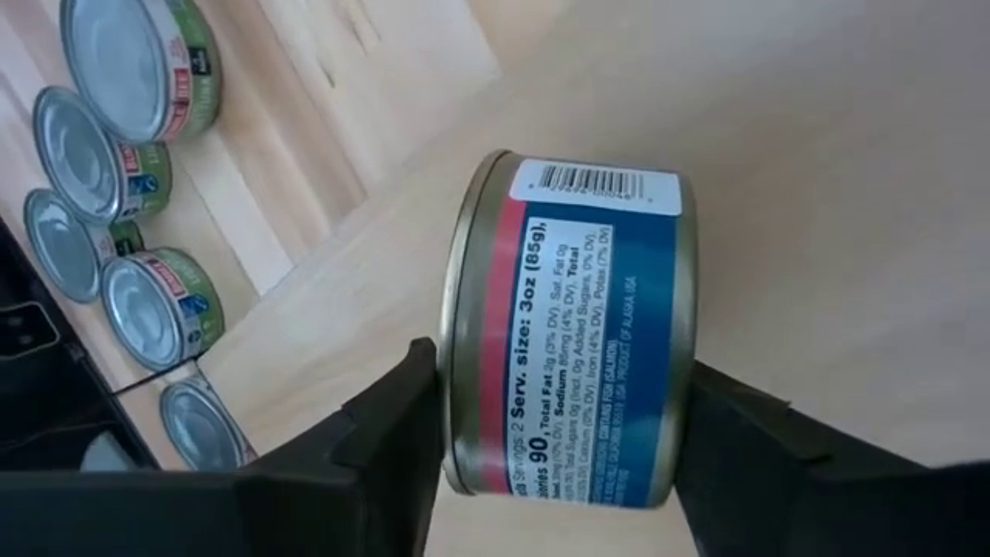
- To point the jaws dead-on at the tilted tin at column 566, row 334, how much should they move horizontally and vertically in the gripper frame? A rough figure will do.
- That's 0 mm right and 18 mm up.
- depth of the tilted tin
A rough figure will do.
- 83 mm.
